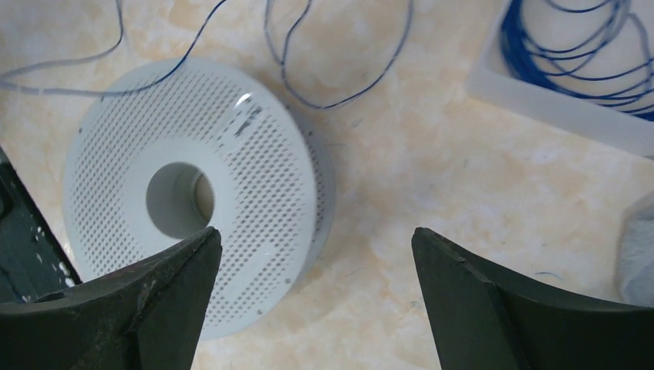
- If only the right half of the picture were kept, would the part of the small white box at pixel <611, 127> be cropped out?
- No
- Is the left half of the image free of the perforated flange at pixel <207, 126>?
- No
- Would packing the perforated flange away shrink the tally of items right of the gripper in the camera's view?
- No
